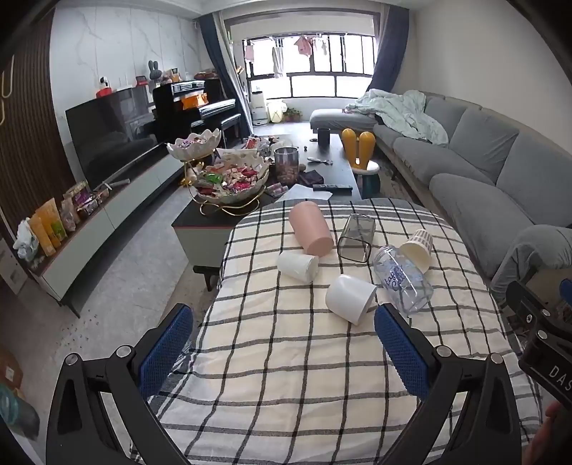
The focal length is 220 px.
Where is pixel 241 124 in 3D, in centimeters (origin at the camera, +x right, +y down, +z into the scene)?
(-64.0, -181.4, 298.5)

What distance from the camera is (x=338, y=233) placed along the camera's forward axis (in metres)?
0.497

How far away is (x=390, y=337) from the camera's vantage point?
0.084 metres

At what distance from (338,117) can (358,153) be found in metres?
1.219

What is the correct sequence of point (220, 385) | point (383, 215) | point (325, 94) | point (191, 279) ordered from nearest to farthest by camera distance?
point (220, 385)
point (383, 215)
point (191, 279)
point (325, 94)

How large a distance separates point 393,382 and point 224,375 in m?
0.247

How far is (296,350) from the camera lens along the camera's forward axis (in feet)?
0.986

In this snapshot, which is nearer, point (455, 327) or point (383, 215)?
point (455, 327)

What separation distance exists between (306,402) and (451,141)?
2.181 m

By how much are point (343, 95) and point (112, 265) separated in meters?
4.889

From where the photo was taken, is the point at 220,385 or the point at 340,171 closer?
the point at 220,385

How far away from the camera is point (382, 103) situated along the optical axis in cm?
200.9

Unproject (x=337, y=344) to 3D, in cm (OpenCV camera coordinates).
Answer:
(8.2, 15.4, 30.1)

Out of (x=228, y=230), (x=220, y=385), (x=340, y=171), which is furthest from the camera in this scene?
(x=340, y=171)

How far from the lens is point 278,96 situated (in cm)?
397.2

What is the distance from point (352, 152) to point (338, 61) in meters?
3.757

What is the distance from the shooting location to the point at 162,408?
18.8 centimetres

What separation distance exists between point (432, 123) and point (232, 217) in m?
2.111

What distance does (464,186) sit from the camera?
813 mm

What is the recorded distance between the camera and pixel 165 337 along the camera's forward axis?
0.072m

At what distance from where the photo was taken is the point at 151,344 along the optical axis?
66 millimetres

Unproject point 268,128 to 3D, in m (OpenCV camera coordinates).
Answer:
(-0.288, -2.160, 3.754)

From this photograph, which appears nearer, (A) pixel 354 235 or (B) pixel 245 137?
(A) pixel 354 235
